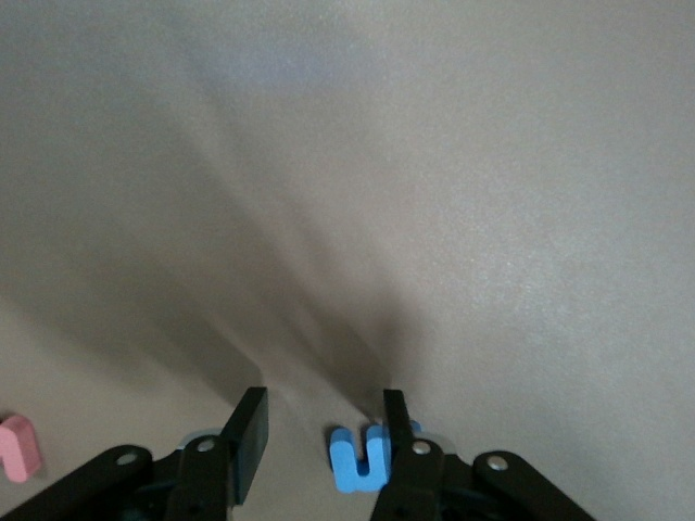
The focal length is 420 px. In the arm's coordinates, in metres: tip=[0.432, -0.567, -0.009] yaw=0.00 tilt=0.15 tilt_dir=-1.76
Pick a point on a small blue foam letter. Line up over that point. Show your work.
Small blue foam letter: at (344, 469)
Going straight down, the gripper lands at: (324, 423)
Error right in the image ≈ 0.008 m
Error up in the image ≈ -0.014 m
Image right, in the arm's axes = (cos(yaw), sin(yaw)) = (cos(0.00), sin(0.00)) = (1.000, 0.000)
Image up, in the arm's axes = (-sin(yaw), cos(yaw)) = (0.000, 1.000)
Move = error right × image right + error up × image up = 0.008 × (1.000, 0.000) + (-0.014) × (0.000, 1.000) = (0.008, -0.014) m
Target = tip + move = (0.432, -0.567) + (0.008, -0.014) = (0.440, -0.581) m
Length of the move = √(0.008² + (-0.014)²) = 0.016 m
Lined up to begin with (within 0.02 m)? 0.016 < 0.02, so yes
